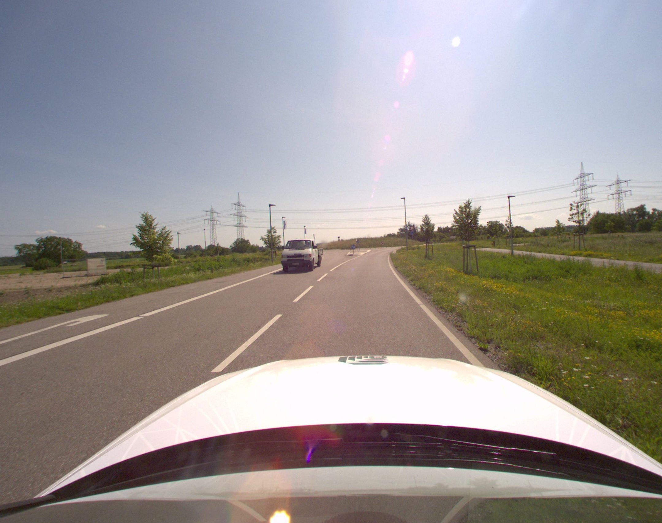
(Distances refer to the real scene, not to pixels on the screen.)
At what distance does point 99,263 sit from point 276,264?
2487 cm

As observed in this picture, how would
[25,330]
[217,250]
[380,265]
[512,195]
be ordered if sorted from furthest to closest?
[217,250] > [512,195] > [380,265] > [25,330]

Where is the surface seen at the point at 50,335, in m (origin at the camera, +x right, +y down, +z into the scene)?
(-5.30, 1.36, 6.30)

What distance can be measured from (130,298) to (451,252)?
30606 mm

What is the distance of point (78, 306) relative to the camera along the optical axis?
9.91 meters

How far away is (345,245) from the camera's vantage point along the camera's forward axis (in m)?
59.4

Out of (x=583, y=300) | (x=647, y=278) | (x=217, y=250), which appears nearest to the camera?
(x=583, y=300)

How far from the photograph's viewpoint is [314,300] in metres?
8.35

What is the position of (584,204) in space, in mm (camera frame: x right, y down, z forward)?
(22680, -5031, 24200)

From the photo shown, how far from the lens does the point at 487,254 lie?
25653 mm

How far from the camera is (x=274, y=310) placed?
7246mm

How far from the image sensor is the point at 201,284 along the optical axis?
13.8 metres

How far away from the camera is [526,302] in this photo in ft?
21.8

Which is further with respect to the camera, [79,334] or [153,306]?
[153,306]

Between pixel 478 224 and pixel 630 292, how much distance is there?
23.1 ft

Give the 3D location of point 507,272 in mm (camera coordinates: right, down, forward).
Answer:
(8197, 524, 13037)

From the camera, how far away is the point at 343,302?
7815 millimetres

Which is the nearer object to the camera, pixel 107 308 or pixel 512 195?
pixel 107 308

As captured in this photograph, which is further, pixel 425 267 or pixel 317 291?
pixel 425 267

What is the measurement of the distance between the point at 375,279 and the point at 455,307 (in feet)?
20.1

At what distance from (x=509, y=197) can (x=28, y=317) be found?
2827cm

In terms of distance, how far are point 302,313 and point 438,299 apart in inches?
133

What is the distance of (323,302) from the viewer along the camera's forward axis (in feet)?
26.2
